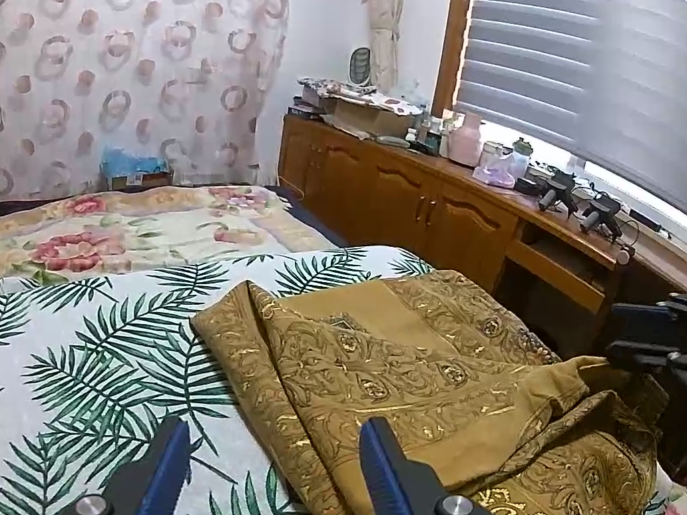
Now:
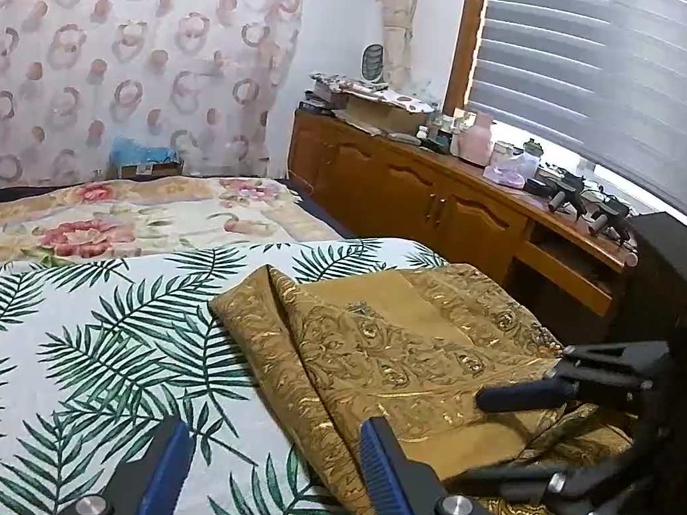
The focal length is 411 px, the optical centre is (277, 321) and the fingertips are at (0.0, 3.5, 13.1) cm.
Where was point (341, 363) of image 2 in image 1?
[318, 379]
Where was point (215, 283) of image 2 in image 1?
[197, 299]
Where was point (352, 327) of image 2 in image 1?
[331, 342]
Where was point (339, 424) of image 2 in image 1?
[316, 441]
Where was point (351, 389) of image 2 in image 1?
[329, 405]
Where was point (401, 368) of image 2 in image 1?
[380, 382]
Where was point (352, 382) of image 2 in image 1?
[330, 398]
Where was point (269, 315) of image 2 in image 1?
[248, 332]
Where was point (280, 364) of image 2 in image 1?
[258, 381]
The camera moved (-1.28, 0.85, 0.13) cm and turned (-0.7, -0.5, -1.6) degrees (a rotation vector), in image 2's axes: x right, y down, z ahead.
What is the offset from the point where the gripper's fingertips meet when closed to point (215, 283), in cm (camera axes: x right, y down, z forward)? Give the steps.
Same point in image 1: (197, 299)
Lens distortion: small
Without the rotation = (197, 299) rotated by (0.7, 0.5, 1.6) degrees = (201, 292)
Shift in x = 201 - 215 = -14 px
Pixels from centre = 201 - 277 = -76 px
Depth = (focal length * move right - pixels from centre * move ahead) / shift = (411 * (-1.28) - (-76) * 0.13) / (-14) = (-526.08 - (-9.88)) / (-14) = -516.2 / (-14) = 36.9 cm
Right of the camera = (x - centre x) * depth / focal length = (215 - 277) * 36.9 / 411 = -5.6 cm
Down from the camera = (y - centre y) * depth / focal length = (283 - 321) * 36.9 / 411 = -3.4 cm
From the fingertips = (right, down, depth) - fingertips = (-5.6, -3.4, 36.9) - (0.0, 3.5, 13.1) = (-5.6, -6.9, 23.8) cm
If I closed now, would that point be between the fingertips? no
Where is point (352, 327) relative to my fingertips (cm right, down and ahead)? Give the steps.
Same point in image 1: (331, 342)
Lens distortion: small
Without the rotation = (331, 342) rotated by (0.7, 0.5, 1.6) degrees = (334, 339)
Shift in x = 334 - 352 = -18 px
Pixels from centre = 334 - 277 = 57 px
Depth = (focal length * move right - pixels from centre * move ahead) / shift = (411 * (-1.28) - 57 * 0.13) / (-18) = (-526.08 - 7.41) / (-18) = -533.49 / (-18) = 29.6 cm
Right of the camera = (x - centre x) * depth / focal length = (352 - 277) * 29.6 / 411 = 5.4 cm
Down from the camera = (y - centre y) * depth / focal length = (327 - 321) * 29.6 / 411 = 0.4 cm
From the fingertips = (right, down, depth) - fingertips = (5.4, 0.4, 29.6) - (0.0, 3.5, 13.1) = (5.4, -3.1, 16.5) cm
If I closed now, would that point be between the fingertips? no
